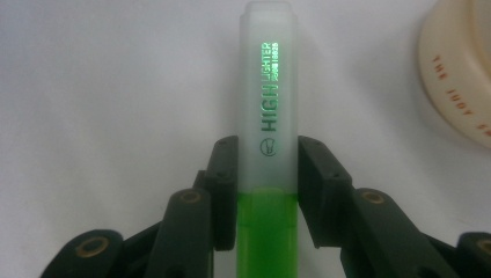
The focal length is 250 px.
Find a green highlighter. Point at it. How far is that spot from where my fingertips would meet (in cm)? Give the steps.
Where the fingertips would meet: at (264, 153), depth: about 11.2 cm
Green highlighter: at (266, 236), depth: about 7.8 cm
Ahead = object depth - fingertip depth = 7.8 - 11.2 = -3.4 cm
Right of the fingertips: about -0.2 cm
Down from the fingertips: about 2.4 cm
Straight-line distance = sqrt(ahead^2 + right^2 + down^2) = sqrt((-3.4)^2 + (-0.2)^2 + 2.4^2) = 4.2 cm
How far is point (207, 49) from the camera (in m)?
0.141
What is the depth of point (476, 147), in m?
0.132
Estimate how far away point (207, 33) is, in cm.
14.3
